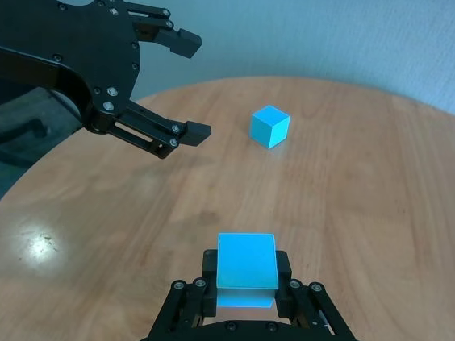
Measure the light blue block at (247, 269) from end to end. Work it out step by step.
Real size ≈ 3.7 cm
Edges: (247, 233), (247, 306)
Apparent size = 306 − 233 = 73 px
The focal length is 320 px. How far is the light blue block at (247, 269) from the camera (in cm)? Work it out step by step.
Distance = focal length × real size / apparent size = 320 × 3.7 / 73 = 16.2 cm
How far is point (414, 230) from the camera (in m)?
0.279
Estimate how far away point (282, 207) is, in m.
0.292
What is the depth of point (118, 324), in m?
0.214
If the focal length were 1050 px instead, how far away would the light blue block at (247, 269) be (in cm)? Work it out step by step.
Distance = focal length × real size / apparent size = 1050 × 3.7 / 73 = 53.2 cm
